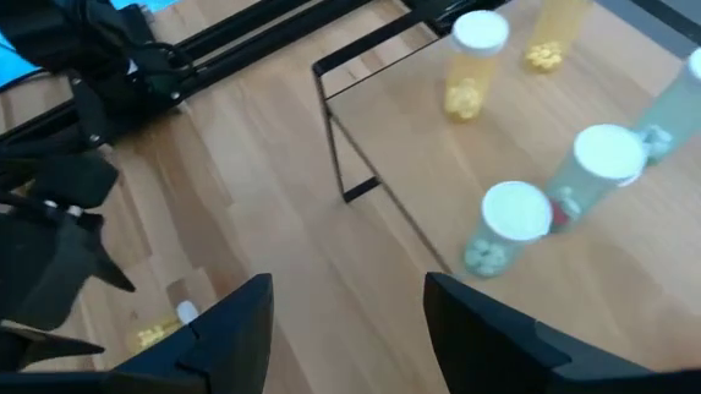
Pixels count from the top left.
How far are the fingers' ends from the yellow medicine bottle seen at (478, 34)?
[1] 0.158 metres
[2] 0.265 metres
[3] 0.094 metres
[1]

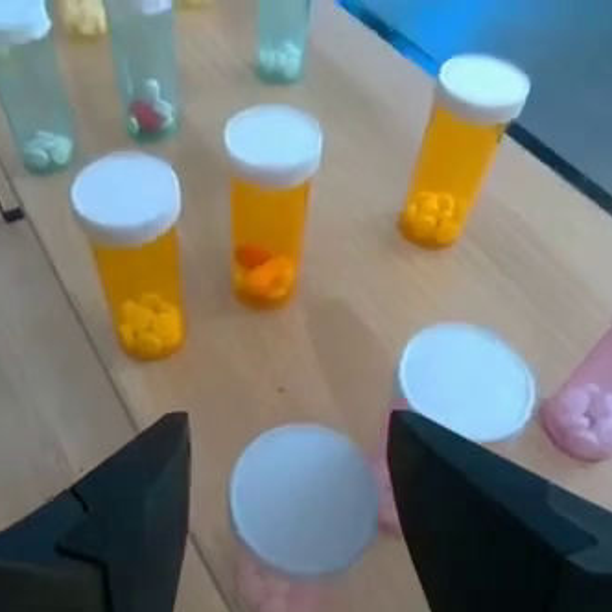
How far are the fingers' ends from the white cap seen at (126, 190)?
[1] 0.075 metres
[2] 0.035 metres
[1]

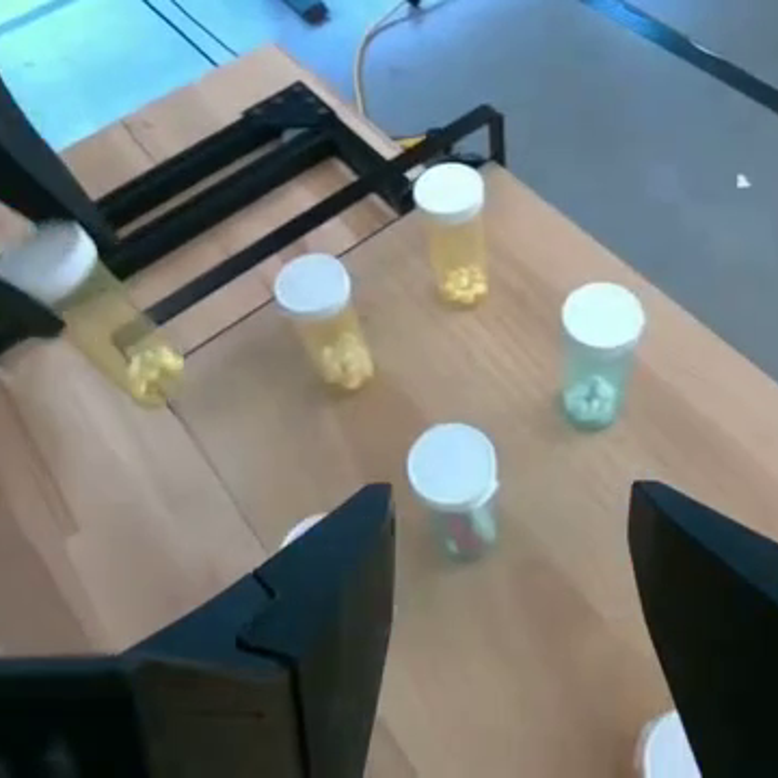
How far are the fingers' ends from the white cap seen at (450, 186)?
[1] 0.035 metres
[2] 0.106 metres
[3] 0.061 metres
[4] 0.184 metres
[4]

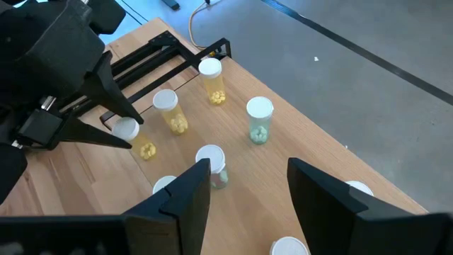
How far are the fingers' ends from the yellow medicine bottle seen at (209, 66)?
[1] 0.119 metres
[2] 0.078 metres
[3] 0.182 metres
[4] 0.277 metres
[3]

